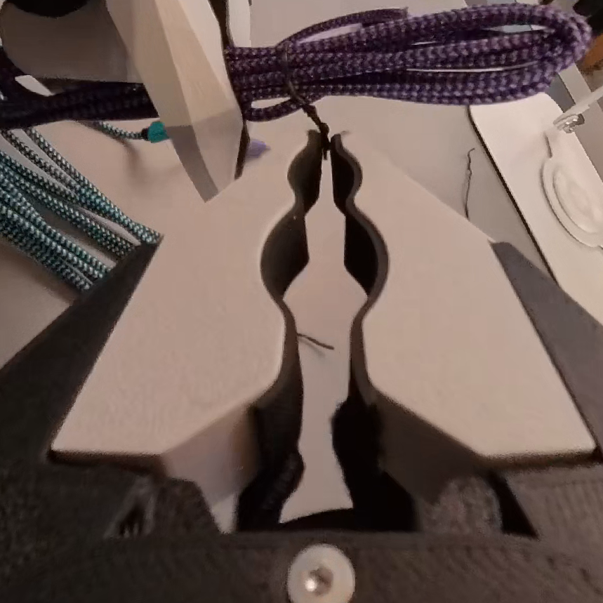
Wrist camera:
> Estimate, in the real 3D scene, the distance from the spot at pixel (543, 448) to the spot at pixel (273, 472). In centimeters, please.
Around 18.9 centimetres
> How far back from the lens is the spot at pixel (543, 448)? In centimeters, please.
Around 6.8 centimetres
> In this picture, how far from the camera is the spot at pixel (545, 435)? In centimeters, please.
Around 6.9 centimetres
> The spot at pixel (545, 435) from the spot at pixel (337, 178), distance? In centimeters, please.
Around 7.6 centimetres
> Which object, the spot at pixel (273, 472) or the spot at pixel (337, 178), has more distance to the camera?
The spot at pixel (273, 472)
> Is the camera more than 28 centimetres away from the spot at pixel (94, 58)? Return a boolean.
False
